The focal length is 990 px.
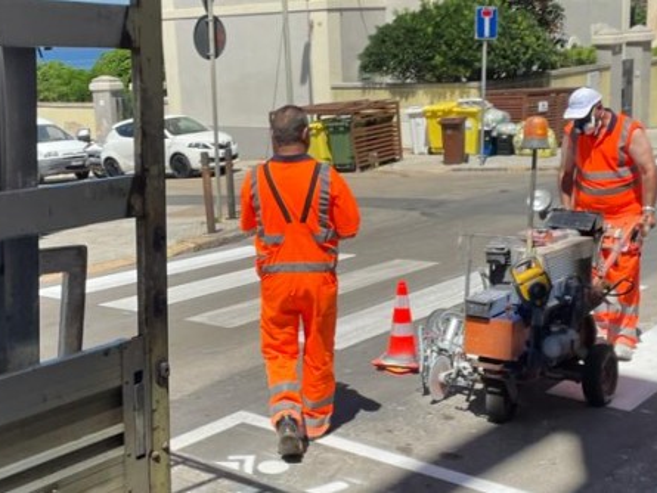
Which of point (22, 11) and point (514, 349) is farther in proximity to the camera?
point (514, 349)

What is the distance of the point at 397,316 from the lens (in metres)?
6.54

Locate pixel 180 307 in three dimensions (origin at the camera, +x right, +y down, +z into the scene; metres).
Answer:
(-1.33, 0.55, 8.89)

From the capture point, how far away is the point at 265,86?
27.2 meters

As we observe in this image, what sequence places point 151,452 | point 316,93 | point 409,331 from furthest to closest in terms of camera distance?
point 316,93
point 409,331
point 151,452

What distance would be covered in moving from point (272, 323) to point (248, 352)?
2.18m

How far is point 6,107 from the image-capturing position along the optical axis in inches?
81.1

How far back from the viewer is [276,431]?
5.29 metres

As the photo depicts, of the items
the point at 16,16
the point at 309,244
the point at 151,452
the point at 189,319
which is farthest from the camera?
the point at 189,319

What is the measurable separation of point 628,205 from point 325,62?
19.8 meters

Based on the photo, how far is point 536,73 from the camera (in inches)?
995

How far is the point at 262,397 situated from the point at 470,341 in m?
1.54

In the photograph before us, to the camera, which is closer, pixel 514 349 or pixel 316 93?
pixel 514 349

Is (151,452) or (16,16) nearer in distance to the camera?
(16,16)

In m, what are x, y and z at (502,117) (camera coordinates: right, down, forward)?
(3.81, -2.83, 21.73)

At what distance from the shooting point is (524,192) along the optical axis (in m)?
16.0

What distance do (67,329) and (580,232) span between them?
13.8ft

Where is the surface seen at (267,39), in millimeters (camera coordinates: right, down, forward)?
(-1653, -5661, 26953)

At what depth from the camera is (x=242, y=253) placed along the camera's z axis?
1180 cm

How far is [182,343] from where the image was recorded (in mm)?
7636

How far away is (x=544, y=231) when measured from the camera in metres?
6.07

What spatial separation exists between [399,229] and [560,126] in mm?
10806

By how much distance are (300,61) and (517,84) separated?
5.75 metres
